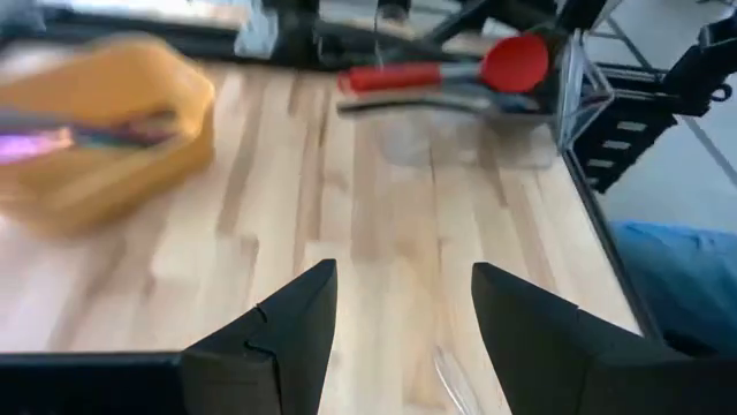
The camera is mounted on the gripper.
The vector from the bowl @ x=104, y=127 to the red spoon @ x=462, y=69 has a length of 376 mm.
Depth-wise, the red spoon @ x=462, y=69 exceeds the bowl @ x=104, y=127 by 70 mm.
Between the point at x=650, y=108 and the point at x=124, y=261, the one closer to the camera is the point at x=124, y=261.
Straight-line distance, the point at x=215, y=236 to the point at x=513, y=227: 311 mm.
The distance between the lens and the point at x=570, y=87 is 485 mm.
distance from the point at x=124, y=261 to the point at x=570, y=87 is roughly 546 mm
